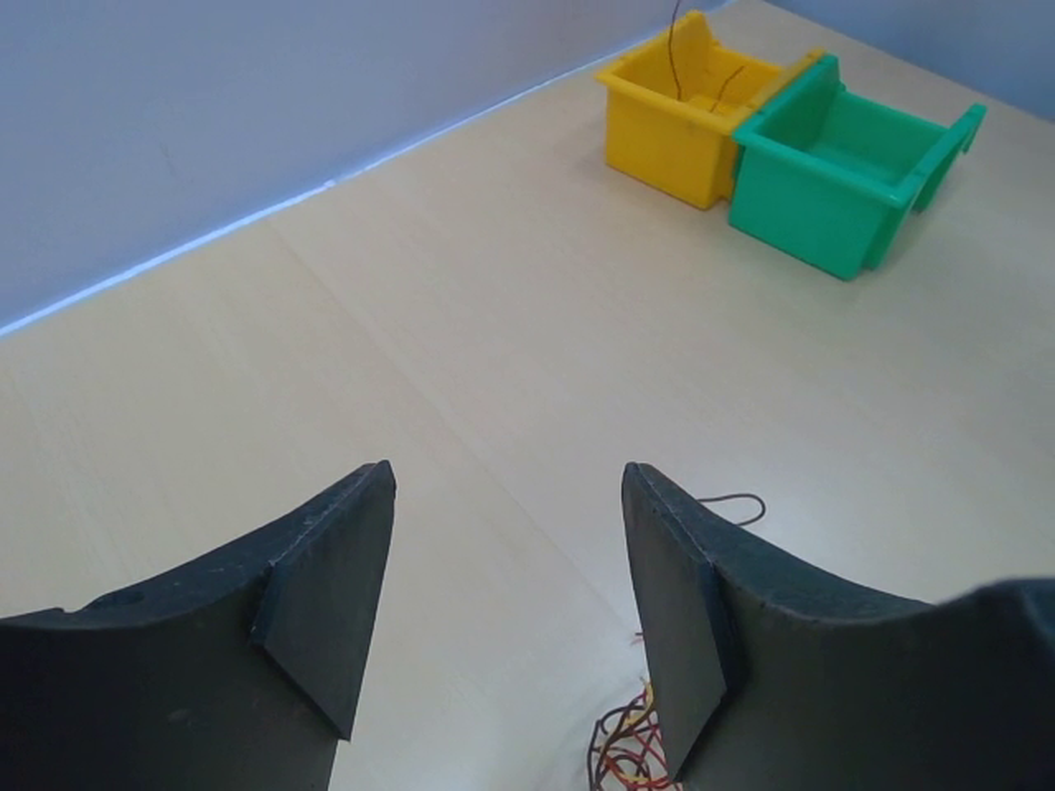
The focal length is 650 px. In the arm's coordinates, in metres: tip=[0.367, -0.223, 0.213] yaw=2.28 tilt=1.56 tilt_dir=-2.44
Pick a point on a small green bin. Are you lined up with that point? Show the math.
Small green bin: at (821, 215)
Going straight down, the gripper lands at: (537, 697)
Error right in the picture ≈ 0.198 m
Error up in the picture ≈ 0.289 m
Picture right, in the arm's axes = (cos(yaw), sin(yaw)) = (cos(2.28), sin(2.28)) = (-0.651, 0.759)
Picture up, in the arm's axes = (-sin(yaw), cos(yaw)) = (-0.759, -0.651)
Move = error right × picture right + error up × picture up = 0.198 × (-0.651, 0.759) + 0.289 × (-0.759, -0.651) = (-0.348, -0.038) m
Target = tip + move = (0.367, -0.223) + (-0.348, -0.038) = (0.019, -0.261) m
Length of the move = √((-0.348)² + (-0.038)²) = 0.350 m
Lined up (within 0.02 m)? 0.350 ≥ 0.02, so no
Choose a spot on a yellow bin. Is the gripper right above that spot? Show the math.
Yellow bin: at (665, 114)
Going straight down, the gripper lands at: (537, 697)
Error right in the picture ≈ 0.099 m
Error up in the picture ≈ 0.372 m
Picture right, in the arm's axes = (cos(yaw), sin(yaw)) = (cos(2.28), sin(2.28)) = (-0.651, 0.759)
Picture up, in the arm's axes = (-sin(yaw), cos(yaw)) = (-0.759, -0.651)
Move = error right × picture right + error up × picture up = 0.099 × (-0.651, 0.759) + 0.372 × (-0.759, -0.651) = (-0.347, -0.167) m
Target = tip + move = (0.367, -0.223) + (-0.347, -0.167) = (0.020, -0.390) m
Length of the move = √((-0.347)² + (-0.167)²) = 0.385 m
Lined up (within 0.02 m)? 0.385 ≥ 0.02, so no
